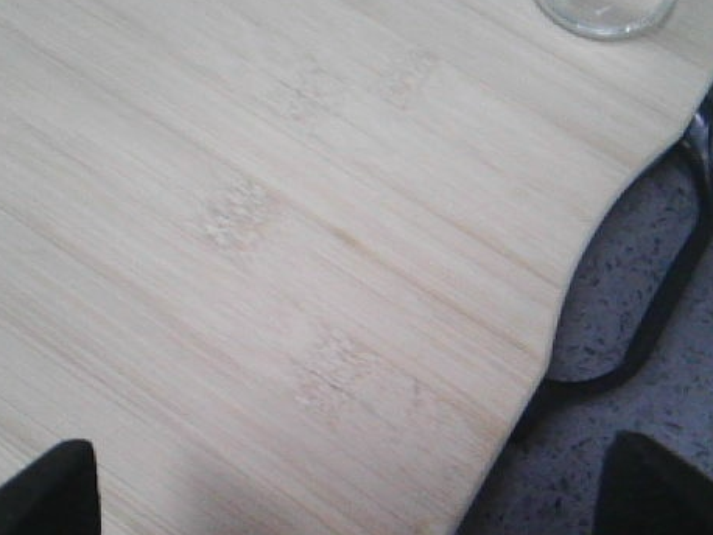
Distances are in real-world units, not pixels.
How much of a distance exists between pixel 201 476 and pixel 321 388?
3.2cm

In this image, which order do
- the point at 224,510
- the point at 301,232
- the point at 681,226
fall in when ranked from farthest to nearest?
the point at 681,226 → the point at 301,232 → the point at 224,510

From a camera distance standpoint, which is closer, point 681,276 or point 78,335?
point 78,335

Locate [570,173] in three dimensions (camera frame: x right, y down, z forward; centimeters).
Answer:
(5.5, -2.4, 19.8)

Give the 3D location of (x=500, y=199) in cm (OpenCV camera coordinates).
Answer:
(3.7, -1.7, 19.4)

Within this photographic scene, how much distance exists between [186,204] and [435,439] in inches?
3.25

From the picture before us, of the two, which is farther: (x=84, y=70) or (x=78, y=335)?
(x=84, y=70)

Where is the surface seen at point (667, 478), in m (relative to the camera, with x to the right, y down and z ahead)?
(0.040, 0.027, 0.098)

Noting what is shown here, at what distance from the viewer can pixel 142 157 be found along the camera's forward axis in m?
0.192

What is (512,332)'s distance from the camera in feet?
0.596

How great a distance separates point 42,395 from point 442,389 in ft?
0.294

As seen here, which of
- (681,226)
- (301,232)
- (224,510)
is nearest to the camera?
(224,510)

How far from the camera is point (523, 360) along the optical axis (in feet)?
0.588

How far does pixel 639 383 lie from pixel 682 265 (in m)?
0.034

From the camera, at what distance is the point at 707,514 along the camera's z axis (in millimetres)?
89

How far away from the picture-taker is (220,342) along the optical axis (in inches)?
6.95

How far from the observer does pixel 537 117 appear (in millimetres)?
204

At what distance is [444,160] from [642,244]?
0.062m

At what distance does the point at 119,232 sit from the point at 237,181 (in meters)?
0.031

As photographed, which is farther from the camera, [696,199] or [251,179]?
[696,199]

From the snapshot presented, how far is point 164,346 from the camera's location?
175 mm

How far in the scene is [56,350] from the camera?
6.84 inches

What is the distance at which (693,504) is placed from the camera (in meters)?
0.091
